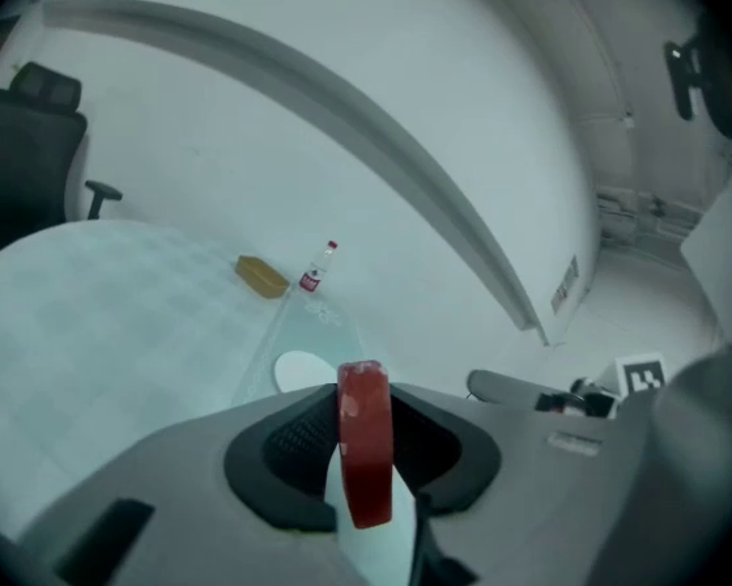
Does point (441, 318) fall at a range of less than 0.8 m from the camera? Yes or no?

No.

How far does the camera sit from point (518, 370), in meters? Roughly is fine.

2.18

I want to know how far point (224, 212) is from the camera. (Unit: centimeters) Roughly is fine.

68

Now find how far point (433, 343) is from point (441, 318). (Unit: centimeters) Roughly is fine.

20

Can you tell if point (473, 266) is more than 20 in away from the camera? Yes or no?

Yes.

